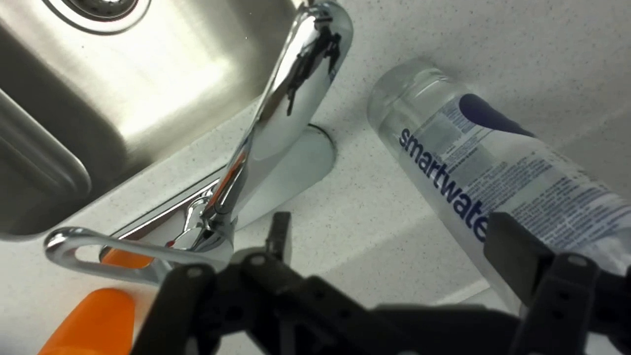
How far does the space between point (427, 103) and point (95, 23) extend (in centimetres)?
37.8

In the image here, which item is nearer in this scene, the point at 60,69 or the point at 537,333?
the point at 537,333

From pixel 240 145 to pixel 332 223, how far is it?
0.19m

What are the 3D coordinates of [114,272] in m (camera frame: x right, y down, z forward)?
(-0.123, 0.057, 0.219)

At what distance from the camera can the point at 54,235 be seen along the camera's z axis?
7.12 inches

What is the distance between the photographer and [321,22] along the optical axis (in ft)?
0.47

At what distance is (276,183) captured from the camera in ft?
1.13

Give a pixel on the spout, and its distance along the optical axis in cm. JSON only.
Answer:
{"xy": [291, 93], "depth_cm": 16.5}

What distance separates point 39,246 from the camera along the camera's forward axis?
34.9cm

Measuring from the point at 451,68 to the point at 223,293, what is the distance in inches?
11.25

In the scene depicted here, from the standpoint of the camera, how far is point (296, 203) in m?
0.37

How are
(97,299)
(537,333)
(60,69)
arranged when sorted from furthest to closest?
(60,69) > (97,299) > (537,333)

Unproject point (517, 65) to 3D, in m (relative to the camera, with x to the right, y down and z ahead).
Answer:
(0.179, -0.101, 0.323)

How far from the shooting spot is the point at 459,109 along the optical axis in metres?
0.23

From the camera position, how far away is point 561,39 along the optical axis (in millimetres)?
317

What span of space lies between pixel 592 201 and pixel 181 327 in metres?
0.17

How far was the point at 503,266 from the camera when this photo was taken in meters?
0.14

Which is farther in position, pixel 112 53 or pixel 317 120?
pixel 112 53
